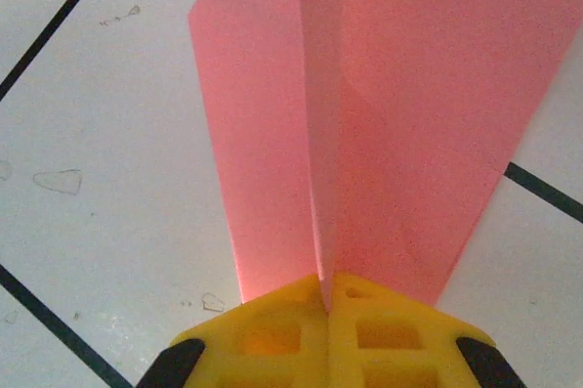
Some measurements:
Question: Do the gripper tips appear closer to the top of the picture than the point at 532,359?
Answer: Yes.

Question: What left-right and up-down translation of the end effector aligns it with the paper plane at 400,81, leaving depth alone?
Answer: Right 2 cm, then up 4 cm.

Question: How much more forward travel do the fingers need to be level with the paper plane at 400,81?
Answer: Approximately 3 cm.

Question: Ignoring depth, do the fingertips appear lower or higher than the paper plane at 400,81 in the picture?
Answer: Lower.

